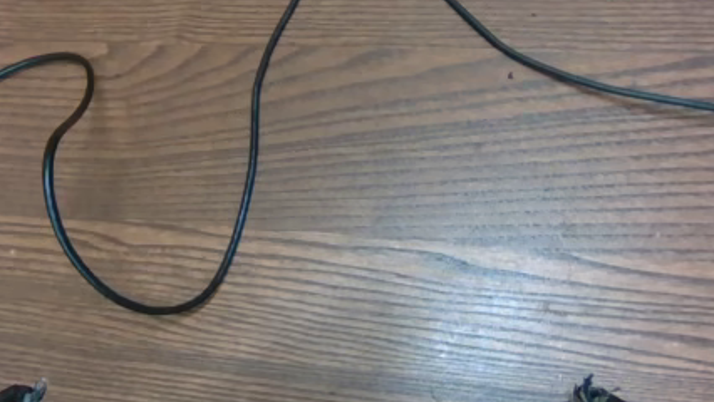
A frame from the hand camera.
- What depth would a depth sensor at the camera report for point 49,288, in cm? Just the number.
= 30
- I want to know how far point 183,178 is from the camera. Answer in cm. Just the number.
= 32
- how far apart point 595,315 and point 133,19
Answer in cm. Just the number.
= 33
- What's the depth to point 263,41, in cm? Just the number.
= 35
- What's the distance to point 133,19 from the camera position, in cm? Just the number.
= 36
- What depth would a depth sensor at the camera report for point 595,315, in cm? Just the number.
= 29
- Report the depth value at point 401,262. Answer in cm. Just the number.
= 30
